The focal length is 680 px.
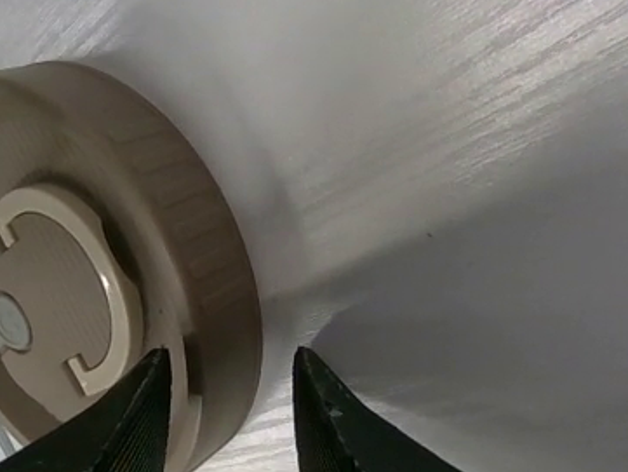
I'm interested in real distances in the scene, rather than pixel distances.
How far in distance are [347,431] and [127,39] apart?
9.8 cm

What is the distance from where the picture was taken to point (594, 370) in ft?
0.377

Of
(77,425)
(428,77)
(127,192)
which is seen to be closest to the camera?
(77,425)

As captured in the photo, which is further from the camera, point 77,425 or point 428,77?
point 428,77

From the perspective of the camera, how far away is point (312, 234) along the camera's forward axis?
0.449ft

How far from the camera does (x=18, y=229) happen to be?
164 millimetres

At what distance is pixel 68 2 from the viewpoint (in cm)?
15.3

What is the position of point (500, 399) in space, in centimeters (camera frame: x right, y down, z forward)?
(3.3, 3.0, 12.6)

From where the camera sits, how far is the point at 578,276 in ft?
0.366

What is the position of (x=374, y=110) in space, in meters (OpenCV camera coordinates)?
(0.010, -0.022, 0.121)

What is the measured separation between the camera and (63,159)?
5.90 inches

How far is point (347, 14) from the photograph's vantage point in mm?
118

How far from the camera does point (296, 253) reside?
0.141 meters

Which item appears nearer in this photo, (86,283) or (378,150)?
(378,150)

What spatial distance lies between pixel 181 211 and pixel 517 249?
0.215 feet

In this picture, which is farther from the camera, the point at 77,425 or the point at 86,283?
the point at 86,283

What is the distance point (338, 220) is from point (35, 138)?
2.92 inches

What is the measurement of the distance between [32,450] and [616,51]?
9.6 cm

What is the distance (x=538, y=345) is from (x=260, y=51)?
2.87 inches

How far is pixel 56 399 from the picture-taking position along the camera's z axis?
182 millimetres

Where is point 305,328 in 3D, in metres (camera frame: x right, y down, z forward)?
(-0.002, 0.020, 0.146)

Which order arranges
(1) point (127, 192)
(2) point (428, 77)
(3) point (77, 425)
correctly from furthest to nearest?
1. (1) point (127, 192)
2. (2) point (428, 77)
3. (3) point (77, 425)

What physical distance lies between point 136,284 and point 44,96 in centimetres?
4.6
